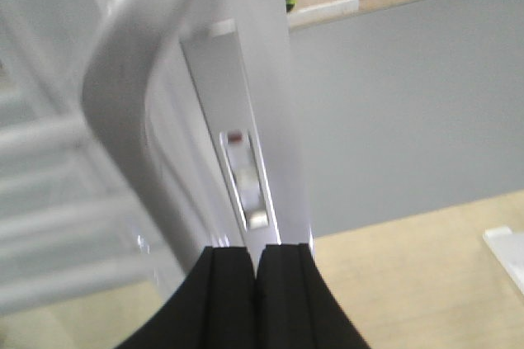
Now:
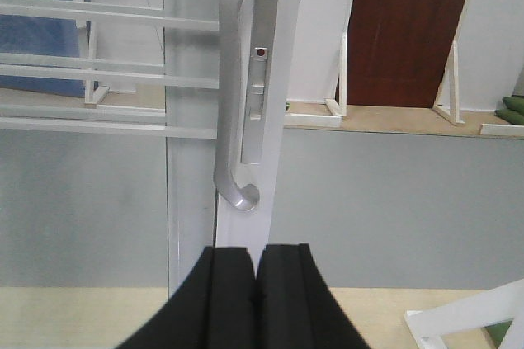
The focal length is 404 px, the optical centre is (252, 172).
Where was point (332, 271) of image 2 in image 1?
[388, 198]
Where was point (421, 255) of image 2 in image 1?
[486, 150]
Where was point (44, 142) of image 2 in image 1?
out of view
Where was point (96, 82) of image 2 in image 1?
out of view
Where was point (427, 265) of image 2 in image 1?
[496, 161]
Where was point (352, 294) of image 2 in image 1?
[419, 223]
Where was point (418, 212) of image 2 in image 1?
[473, 95]
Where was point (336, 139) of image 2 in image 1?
[358, 27]
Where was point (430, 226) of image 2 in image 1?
[490, 110]
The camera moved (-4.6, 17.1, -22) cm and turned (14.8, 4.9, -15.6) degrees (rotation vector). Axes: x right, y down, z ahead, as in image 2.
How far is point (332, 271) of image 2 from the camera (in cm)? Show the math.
In image 1: (388, 198)
Lens distortion: small
Without the rotation = (388, 198) rotated by (-14.8, -4.9, 15.6) degrees = (331, 337)
Parallax in y = 337 - 271 = 66 px
Pixels from centre = 337 - 172 = 165 px
Depth = (focal length · move down - pixels from centre · move ahead) / parallax = (404 · 17.1 - 165 · (-22)) / 66 = (6908.4 - (-3630)) / 66 = 10538.4 / 66 = 159.7 cm
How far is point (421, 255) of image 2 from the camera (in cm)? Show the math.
In image 1: (486, 150)
Lens distortion: small
Without the rotation = (486, 150) rotated by (-14.8, -4.9, 15.6) degrees = (433, 313)
Parallax in y = 313 - 255 = 58 px
Pixels from centre = 313 - 172 = 141 px
Depth = (focal length · move down - pixels from centre · move ahead) / parallax = (404 · 17.1 - 141 · (-22)) / 58 = (6908.4 - (-3102)) / 58 = 10010.4 / 58 = 172.6 cm
